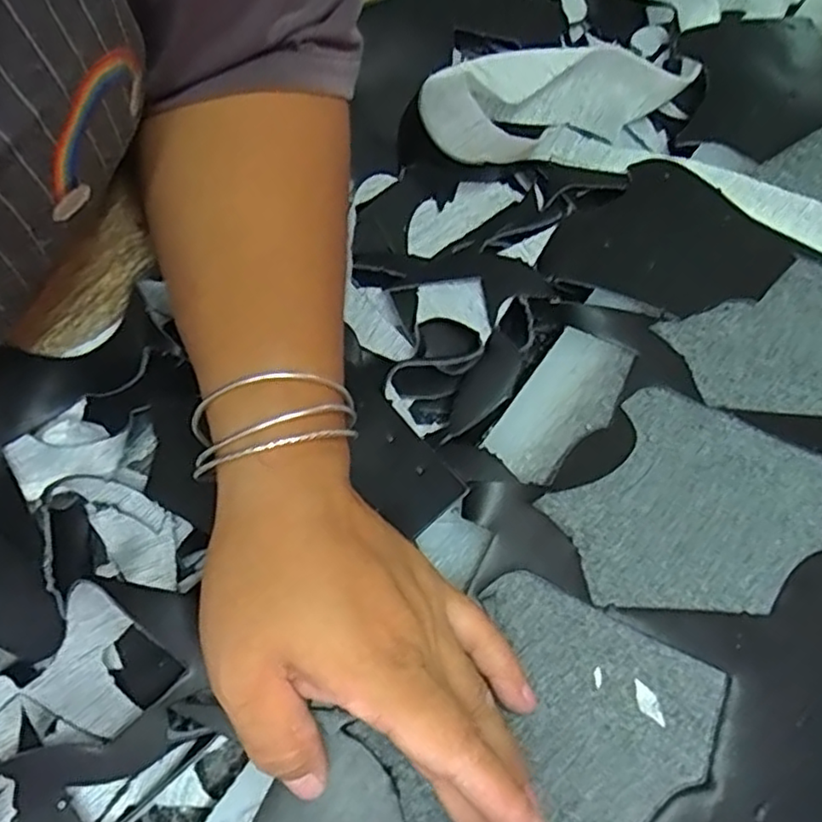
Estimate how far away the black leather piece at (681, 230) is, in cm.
36.9
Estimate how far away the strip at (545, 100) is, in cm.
39.0
